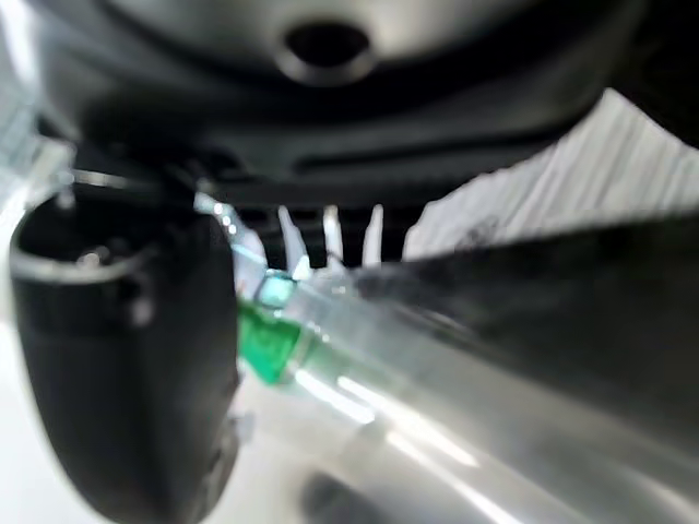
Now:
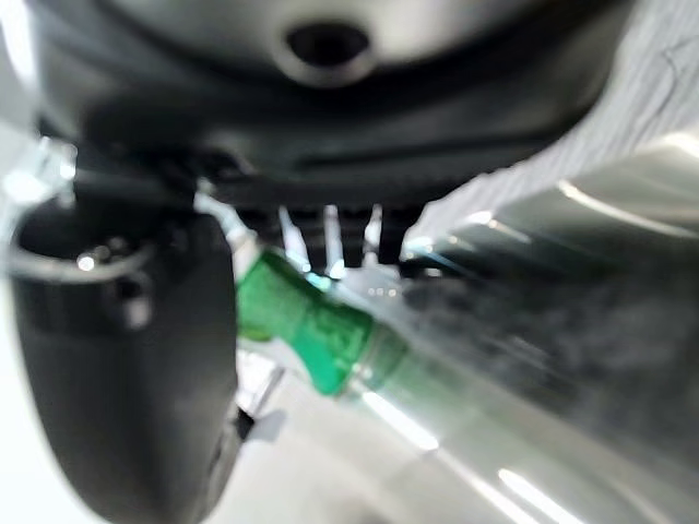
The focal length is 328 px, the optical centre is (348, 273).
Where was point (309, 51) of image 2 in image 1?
on the gripper
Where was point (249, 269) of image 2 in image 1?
hidden
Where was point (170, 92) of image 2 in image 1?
on the gripper
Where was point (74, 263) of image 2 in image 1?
moved
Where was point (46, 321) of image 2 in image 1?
on the gripper
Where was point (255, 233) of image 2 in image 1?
on the gripper
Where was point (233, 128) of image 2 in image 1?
on the gripper
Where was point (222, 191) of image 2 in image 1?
on the gripper
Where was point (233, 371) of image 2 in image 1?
on the gripper
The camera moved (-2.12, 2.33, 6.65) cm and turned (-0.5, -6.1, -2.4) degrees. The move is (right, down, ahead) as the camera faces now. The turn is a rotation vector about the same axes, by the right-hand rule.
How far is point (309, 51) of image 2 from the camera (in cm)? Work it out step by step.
Same point in image 1: it moves with the camera, so can't triangulate
Depth by eye ≈ 4.5 cm
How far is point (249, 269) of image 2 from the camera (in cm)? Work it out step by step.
Same point in image 1: hidden, so can't triangulate
Depth by eye ≈ 13.9 cm
